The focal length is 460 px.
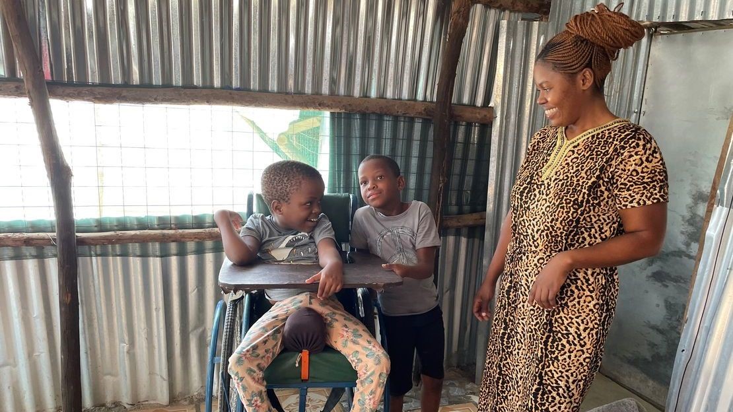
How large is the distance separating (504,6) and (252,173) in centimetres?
192

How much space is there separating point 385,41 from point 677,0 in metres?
1.51

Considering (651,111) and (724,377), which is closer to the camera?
(724,377)

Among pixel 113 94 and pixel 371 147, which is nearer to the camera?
pixel 113 94

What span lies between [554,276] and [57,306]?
2.60 metres

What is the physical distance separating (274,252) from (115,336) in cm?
138

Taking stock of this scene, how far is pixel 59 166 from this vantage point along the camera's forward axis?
2.26 metres

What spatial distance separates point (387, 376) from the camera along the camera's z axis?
173 centimetres

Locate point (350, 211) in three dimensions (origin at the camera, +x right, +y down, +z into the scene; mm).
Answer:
(-80, 29, 2367)

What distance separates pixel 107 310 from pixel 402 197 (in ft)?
6.20

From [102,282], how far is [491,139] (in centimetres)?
252

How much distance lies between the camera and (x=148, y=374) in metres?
2.80

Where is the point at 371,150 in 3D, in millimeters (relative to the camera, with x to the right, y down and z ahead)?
(31, -345, 2879)

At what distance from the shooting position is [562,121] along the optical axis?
145 cm

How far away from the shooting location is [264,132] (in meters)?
2.74

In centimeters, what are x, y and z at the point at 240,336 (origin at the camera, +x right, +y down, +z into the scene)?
(-62, 64, 226)

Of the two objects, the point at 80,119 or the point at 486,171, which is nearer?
the point at 80,119

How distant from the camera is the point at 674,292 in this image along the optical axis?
2838 millimetres

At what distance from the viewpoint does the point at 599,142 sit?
1.39m

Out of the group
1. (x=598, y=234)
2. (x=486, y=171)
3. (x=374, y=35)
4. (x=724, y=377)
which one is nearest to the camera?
(x=598, y=234)

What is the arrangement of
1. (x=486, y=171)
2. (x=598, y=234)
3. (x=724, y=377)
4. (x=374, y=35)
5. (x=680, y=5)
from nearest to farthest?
1. (x=598, y=234)
2. (x=724, y=377)
3. (x=680, y=5)
4. (x=374, y=35)
5. (x=486, y=171)

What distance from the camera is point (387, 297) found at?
7.33 ft

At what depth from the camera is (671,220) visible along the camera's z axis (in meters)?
2.82
